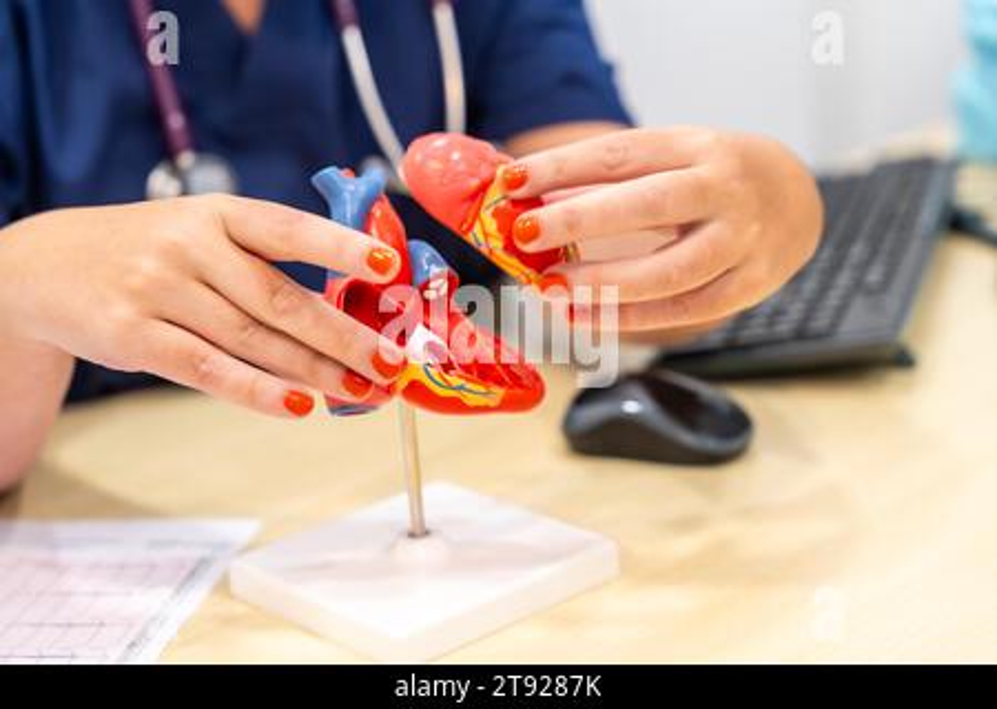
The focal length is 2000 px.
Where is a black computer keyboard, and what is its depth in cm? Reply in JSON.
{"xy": [840, 280], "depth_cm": 100.4}
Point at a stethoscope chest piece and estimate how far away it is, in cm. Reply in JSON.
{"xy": [191, 178], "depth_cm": 96.2}
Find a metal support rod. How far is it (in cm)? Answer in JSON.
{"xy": [413, 470], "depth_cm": 74.9}
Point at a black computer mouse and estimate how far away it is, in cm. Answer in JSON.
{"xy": [659, 422], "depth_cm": 82.8}
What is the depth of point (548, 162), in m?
0.731
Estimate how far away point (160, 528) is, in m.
0.801
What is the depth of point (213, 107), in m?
0.979
